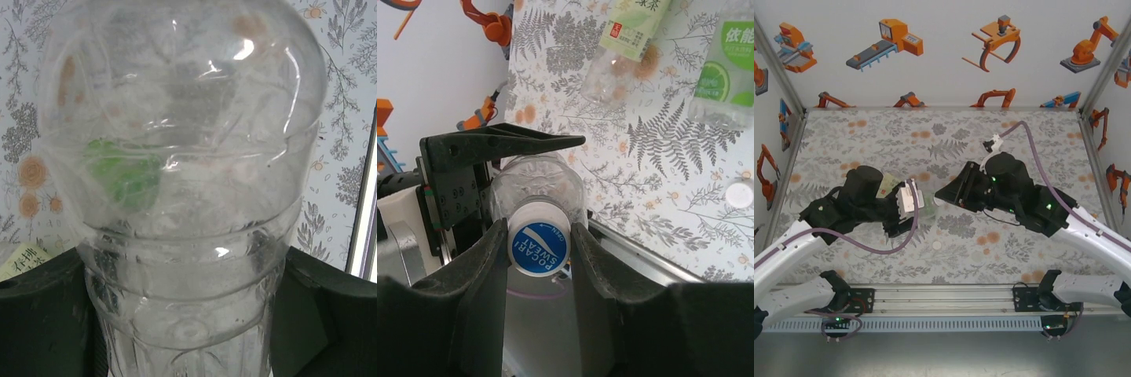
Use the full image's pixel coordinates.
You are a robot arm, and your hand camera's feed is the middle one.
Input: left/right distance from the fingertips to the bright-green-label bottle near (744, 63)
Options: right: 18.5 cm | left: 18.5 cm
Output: right: 18.5 cm
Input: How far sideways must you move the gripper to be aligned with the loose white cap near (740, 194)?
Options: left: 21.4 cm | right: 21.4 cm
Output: right: 21.4 cm
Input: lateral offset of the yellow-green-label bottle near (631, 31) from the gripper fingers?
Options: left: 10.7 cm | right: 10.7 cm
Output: right: 10.7 cm
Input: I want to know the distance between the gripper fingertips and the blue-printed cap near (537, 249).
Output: 1.7 cm
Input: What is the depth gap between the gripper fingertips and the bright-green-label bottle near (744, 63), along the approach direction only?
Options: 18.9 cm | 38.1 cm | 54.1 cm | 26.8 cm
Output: 18.9 cm
